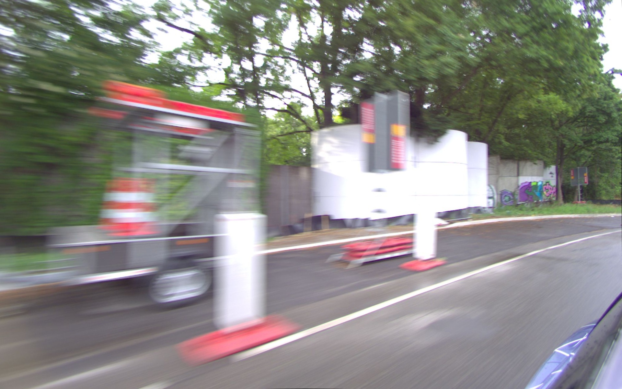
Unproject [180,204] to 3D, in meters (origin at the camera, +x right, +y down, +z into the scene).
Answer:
(-1.69, 0.18, 4.32)

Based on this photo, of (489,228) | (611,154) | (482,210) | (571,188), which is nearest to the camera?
(489,228)

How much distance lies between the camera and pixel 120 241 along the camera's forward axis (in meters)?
3.89

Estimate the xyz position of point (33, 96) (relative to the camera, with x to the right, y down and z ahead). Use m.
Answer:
(-6.84, -2.28, 8.05)

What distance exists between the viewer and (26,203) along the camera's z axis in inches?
315

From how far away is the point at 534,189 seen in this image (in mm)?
28199

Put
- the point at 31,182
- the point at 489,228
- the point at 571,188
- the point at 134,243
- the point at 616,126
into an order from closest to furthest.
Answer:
1. the point at 134,243
2. the point at 31,182
3. the point at 489,228
4. the point at 616,126
5. the point at 571,188

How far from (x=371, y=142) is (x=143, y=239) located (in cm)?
512

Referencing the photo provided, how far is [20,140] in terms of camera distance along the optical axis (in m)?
7.78

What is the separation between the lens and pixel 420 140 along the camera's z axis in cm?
1497

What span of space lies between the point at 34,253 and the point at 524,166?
33039 mm

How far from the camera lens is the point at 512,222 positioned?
1440 centimetres

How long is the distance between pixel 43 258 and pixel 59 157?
2515mm

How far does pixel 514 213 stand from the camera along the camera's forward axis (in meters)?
17.2

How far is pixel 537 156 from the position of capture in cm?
3175

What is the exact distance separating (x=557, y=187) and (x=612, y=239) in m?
31.3

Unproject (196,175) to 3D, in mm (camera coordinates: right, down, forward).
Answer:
(-2161, -283, 6306)

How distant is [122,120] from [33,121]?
5.37 metres

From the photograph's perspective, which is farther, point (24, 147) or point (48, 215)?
point (48, 215)

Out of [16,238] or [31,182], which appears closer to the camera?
[16,238]

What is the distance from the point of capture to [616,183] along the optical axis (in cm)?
3832

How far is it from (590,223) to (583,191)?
797 inches

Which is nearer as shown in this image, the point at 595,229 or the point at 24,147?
the point at 24,147
